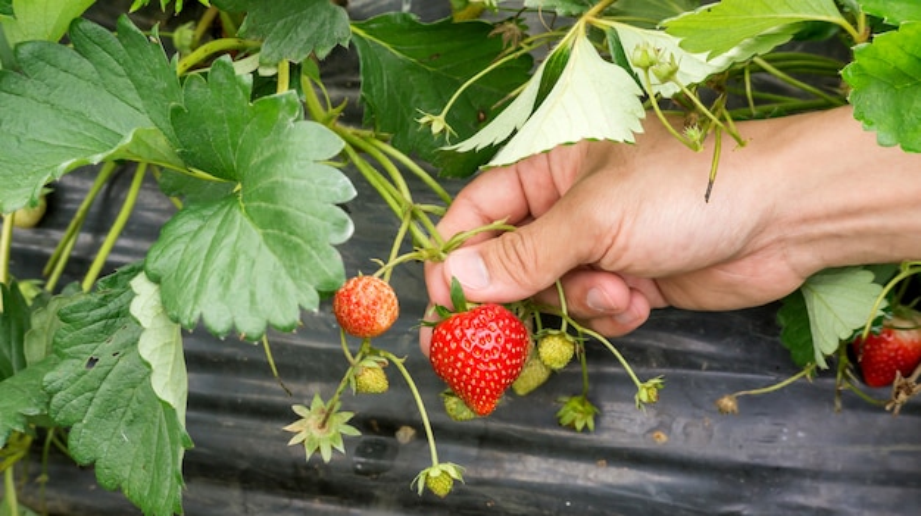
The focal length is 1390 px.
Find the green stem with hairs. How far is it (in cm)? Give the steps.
Pixel: (115, 228)
Edges: (84, 291), (146, 163)
Apparent size = sqrt((146 - 84)^2 + (291 - 163)^2) = 142 px
Physical size ≈ 6.0 cm
Depth = focal length * physical size / apparent size = 1390 * 6.0 / 142 = 58.7 cm
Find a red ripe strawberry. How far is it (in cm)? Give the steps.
Pixel: (480, 353)
Edges: (467, 403), (495, 305)
Apparent size = sqrt((495 - 467)^2 + (403 - 305)^2) = 102 px
Physical size ≈ 3.6 cm
Depth = focal length * physical size / apparent size = 1390 * 3.6 / 102 = 49.1 cm
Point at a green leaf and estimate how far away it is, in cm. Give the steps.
Pixel: (255, 218)
Edges: (246, 77), (246, 335)
Apparent size = 335 - 77 = 258 px
Physical size ≈ 8.3 cm
Depth = focal length * physical size / apparent size = 1390 * 8.3 / 258 = 44.7 cm
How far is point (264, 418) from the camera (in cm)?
63.0
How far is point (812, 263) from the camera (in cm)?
53.5
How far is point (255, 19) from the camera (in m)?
0.496
